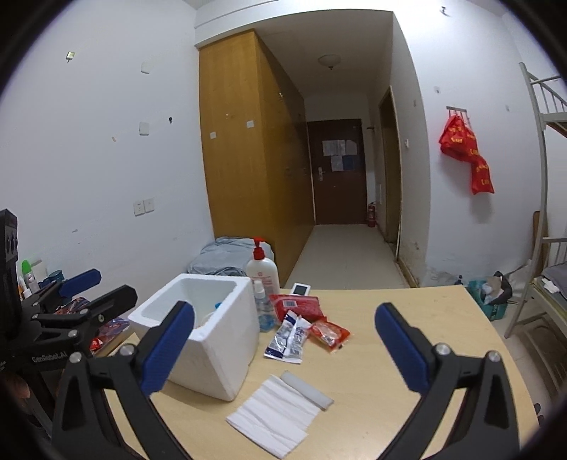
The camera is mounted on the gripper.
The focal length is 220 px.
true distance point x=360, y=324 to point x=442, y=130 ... 1.55 m
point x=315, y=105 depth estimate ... 3.57 m
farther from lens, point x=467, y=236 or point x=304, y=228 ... point x=304, y=228
